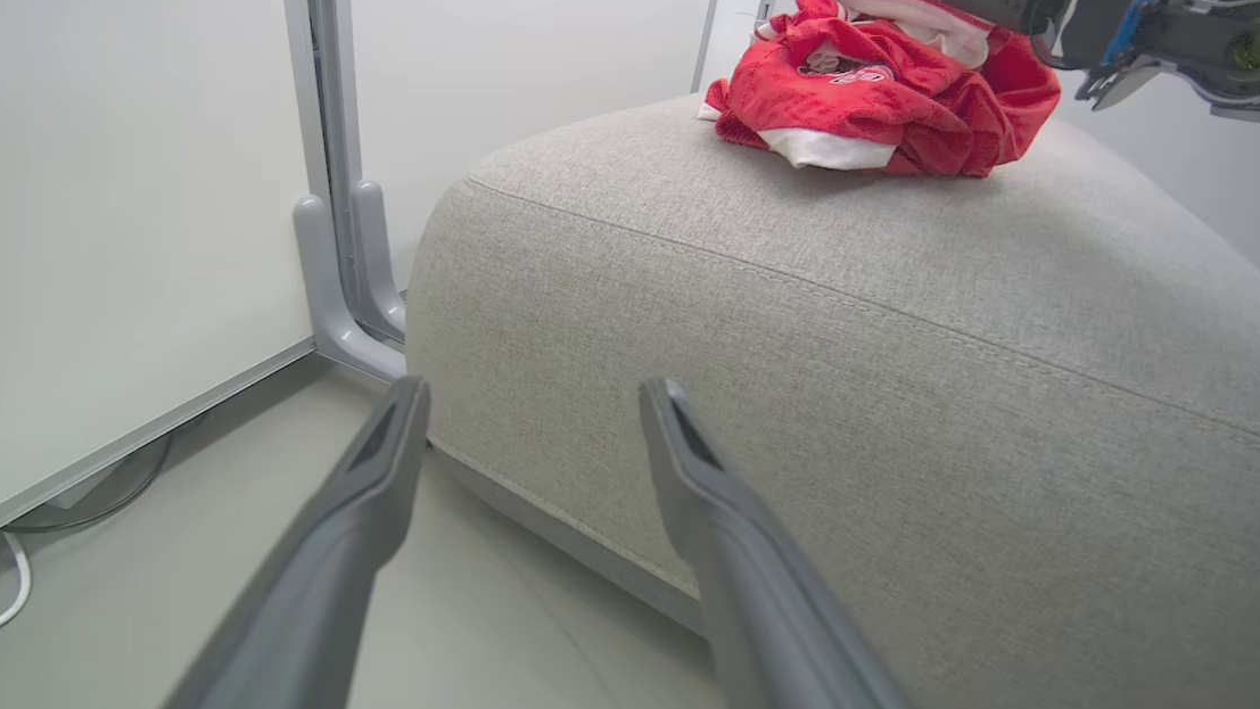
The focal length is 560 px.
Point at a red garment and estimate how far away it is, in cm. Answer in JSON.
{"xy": [843, 90], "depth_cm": 29.5}
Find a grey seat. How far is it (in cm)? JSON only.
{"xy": [970, 355], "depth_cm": 24.6}
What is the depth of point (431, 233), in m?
0.408
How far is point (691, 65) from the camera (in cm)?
133.7
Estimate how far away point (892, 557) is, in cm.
27.6
